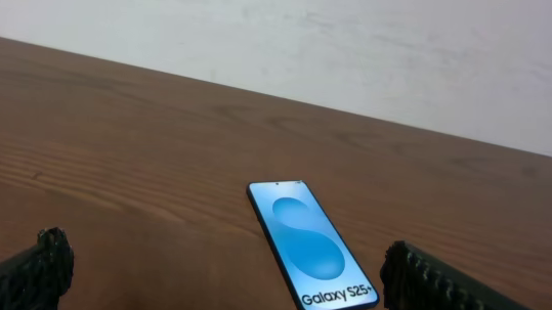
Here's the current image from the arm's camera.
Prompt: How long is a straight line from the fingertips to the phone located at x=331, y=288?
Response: 21.9 centimeters

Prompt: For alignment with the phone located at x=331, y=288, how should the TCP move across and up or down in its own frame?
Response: right by 8.7 centimeters, then down by 15.8 centimeters

